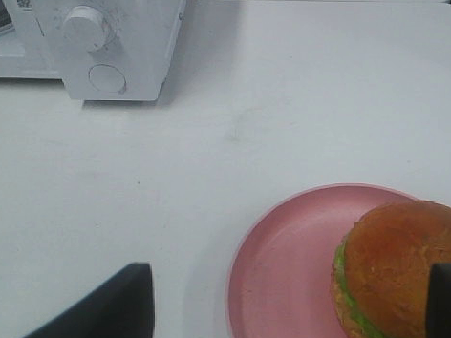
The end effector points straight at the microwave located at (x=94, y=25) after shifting 17.0 cm to the left and 4.1 cm up.
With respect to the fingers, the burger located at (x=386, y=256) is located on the right.
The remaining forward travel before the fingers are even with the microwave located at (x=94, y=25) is 35.0 cm.
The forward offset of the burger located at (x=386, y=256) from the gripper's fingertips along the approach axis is 16.2 cm.
